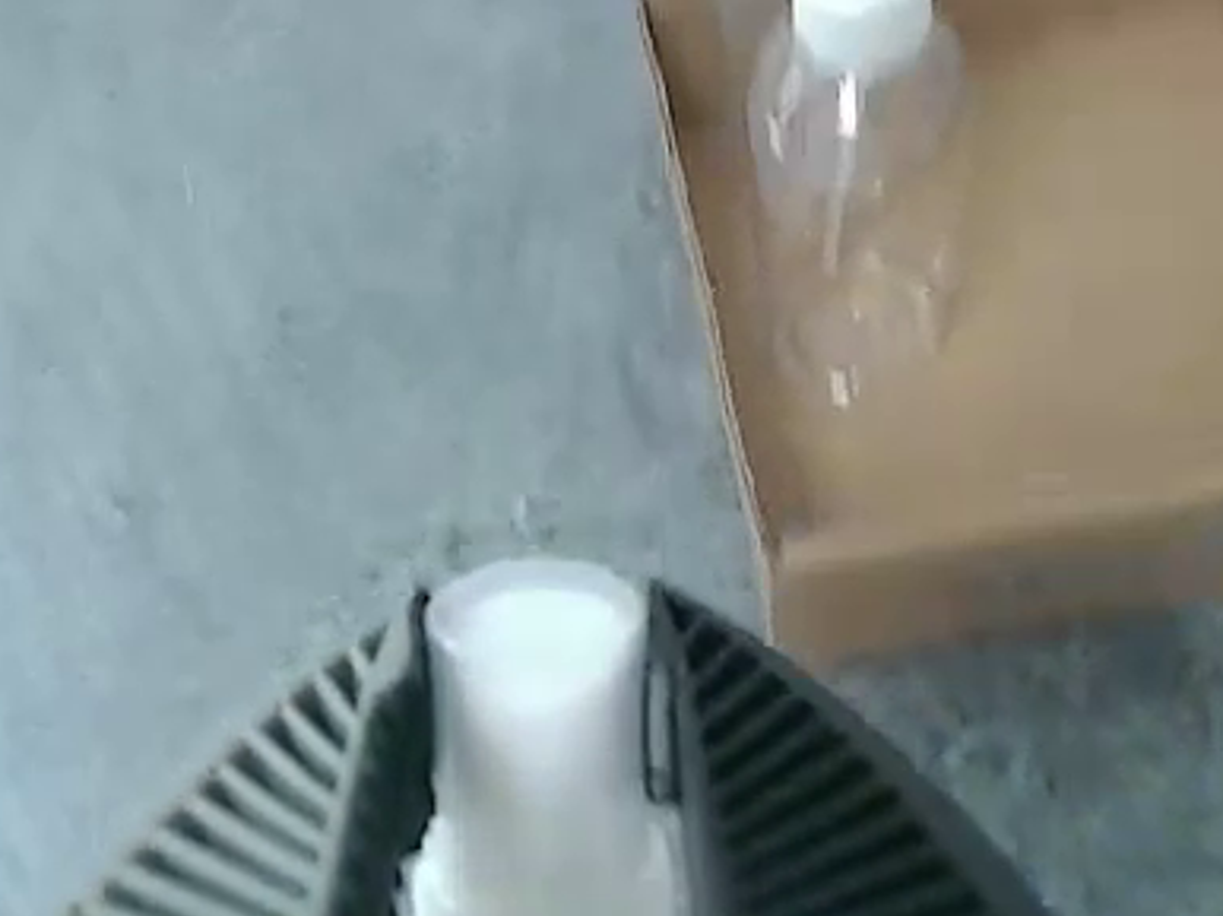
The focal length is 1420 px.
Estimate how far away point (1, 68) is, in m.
0.417
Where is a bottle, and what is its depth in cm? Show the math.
Pixel: (853, 96)
Endpoints: (749, 99), (958, 99)
Apparent span = 958 − 749 = 209 px
Physical span ≈ 3.8 cm
Depth = focal length × physical span / apparent span = 1420 × 3.8 / 209 = 25.8 cm
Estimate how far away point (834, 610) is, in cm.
27.5
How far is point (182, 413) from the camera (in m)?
0.352
